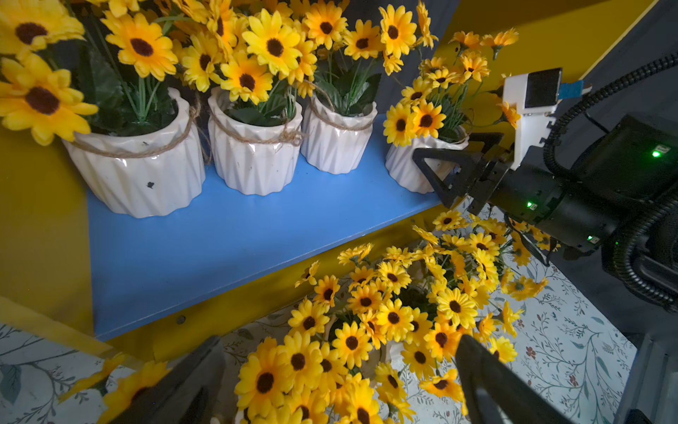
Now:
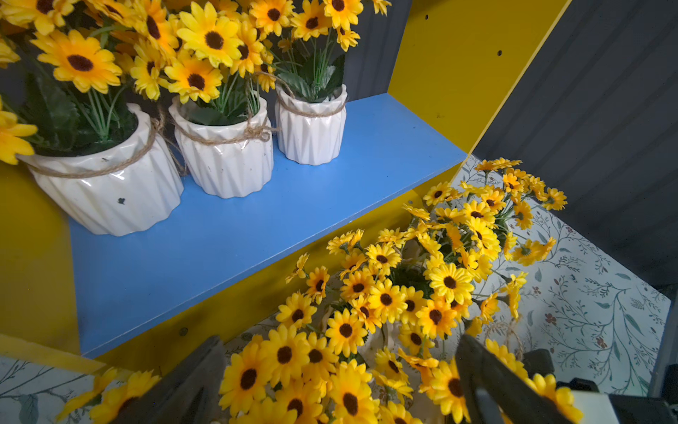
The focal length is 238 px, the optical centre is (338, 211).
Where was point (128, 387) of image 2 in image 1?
[142, 375]
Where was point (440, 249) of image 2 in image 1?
[444, 274]
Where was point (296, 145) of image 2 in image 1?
[321, 152]
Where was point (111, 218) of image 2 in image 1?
[136, 199]
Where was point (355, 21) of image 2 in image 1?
[406, 52]
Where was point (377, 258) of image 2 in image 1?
[388, 276]
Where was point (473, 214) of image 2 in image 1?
[478, 246]
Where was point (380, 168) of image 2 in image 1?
[395, 186]
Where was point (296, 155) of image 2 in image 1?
[317, 161]
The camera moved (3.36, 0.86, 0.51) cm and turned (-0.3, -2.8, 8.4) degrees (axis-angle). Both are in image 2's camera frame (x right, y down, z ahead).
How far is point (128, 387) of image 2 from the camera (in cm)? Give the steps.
Match in image 1: (142, 375)
Lens distortion: small, but non-square pixels can throw off triangulation
Depth ~ 15.7 cm
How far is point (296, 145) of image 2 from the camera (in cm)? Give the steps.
Match in image 1: (321, 152)
Lens distortion: small
Without the rotation = (321, 152) rotated by (0.3, 2.8, -8.4) degrees = (324, 153)
Disparity in x = 324 - 296 = 28 px
Pixels from centre = 324 - 338 = -14 px
Depth = (focal length * move right - pixels from centre * move ahead) / disparity = (238 * 3.36 - (-14) * 0.51) / 28 = (799.68 - (-7.14)) / 28 = 806.82 / 28 = 28.8 cm
